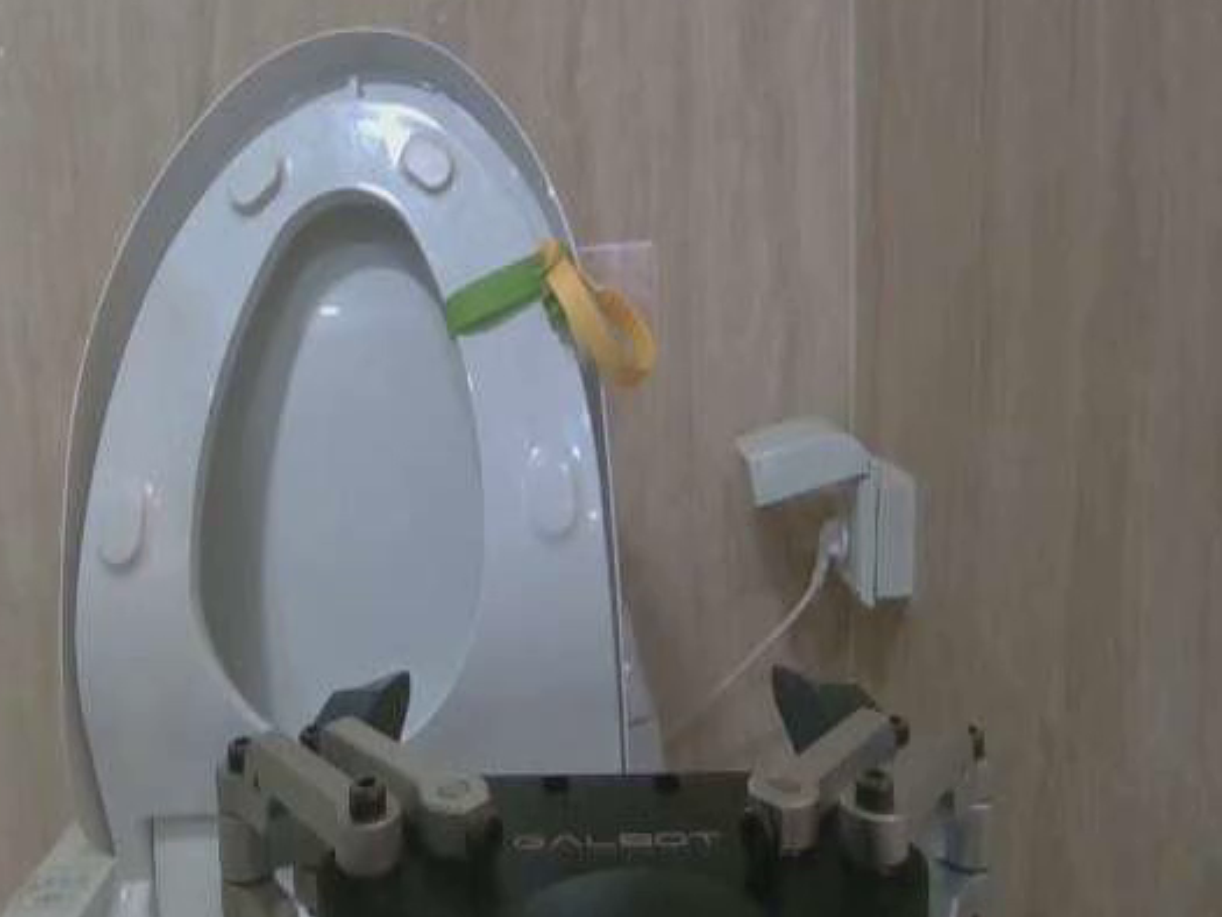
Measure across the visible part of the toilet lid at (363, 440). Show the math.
Real size ≈ 36.5 cm
Edges: (68, 466), (599, 420)
Size in pixels = √((599 − 68)² + (466 − 420)²) = 533 px
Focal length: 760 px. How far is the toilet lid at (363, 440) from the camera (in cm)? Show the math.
Distance from the camera = focal length × real size / size in pixels = 760 × 36.5 / 533 = 52.0 cm
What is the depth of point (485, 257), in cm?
52.6
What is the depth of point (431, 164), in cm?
54.8
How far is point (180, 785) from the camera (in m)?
0.50
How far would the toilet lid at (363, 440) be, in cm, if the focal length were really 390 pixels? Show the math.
Distance from the camera = focal length × real size / size in pixels = 390 × 36.5 / 533 = 26.7 cm
